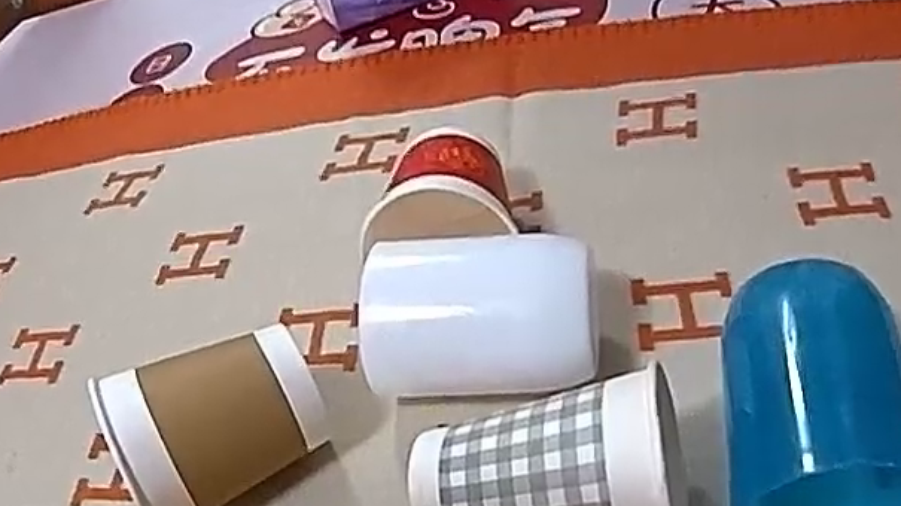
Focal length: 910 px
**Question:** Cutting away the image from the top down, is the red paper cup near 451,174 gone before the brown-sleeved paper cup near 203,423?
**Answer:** yes

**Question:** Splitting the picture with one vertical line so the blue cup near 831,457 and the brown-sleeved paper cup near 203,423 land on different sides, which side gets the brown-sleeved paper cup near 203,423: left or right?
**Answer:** left

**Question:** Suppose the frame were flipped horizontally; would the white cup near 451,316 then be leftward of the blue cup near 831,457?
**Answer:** no

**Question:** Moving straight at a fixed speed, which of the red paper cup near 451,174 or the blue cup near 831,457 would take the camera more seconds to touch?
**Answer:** the red paper cup

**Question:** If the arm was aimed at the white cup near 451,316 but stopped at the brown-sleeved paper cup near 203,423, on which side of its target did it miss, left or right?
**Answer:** left

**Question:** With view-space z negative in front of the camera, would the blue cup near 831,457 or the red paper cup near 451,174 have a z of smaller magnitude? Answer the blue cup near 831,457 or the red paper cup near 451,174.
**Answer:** the blue cup

